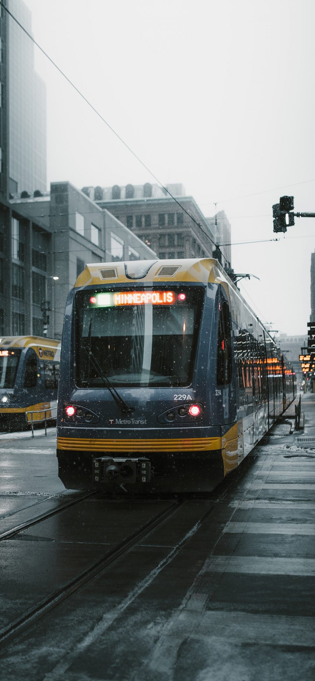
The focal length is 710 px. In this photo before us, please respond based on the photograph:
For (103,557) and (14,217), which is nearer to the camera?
(103,557)

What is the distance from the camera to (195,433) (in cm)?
863

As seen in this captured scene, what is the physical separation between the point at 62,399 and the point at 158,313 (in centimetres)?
165

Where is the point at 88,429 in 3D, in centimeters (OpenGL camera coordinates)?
(-85, -111, -887)

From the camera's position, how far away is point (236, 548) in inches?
259

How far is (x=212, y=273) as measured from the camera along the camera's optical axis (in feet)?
30.9

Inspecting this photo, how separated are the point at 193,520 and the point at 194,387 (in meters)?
1.62

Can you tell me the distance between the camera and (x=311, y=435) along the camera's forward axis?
21.0 metres

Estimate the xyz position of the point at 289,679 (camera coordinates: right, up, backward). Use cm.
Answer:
(67, -173, -364)

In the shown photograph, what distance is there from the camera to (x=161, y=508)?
8.73 metres

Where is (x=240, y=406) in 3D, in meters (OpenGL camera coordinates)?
(1.28, -1.03, -11.02)

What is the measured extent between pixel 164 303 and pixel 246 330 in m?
4.94

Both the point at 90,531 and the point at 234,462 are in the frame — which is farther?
the point at 234,462

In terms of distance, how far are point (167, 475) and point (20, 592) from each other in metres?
3.67

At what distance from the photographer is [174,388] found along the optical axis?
344 inches

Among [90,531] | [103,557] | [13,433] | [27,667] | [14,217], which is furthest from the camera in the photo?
[14,217]

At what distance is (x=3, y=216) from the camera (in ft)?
180

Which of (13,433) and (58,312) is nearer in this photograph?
(13,433)

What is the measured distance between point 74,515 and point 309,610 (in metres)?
4.18

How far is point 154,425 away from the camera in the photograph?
867cm

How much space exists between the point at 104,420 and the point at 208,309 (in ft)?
6.25

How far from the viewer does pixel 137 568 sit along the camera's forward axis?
5.85 metres

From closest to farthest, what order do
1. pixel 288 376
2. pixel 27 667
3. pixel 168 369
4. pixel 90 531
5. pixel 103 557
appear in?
1. pixel 27 667
2. pixel 103 557
3. pixel 90 531
4. pixel 168 369
5. pixel 288 376
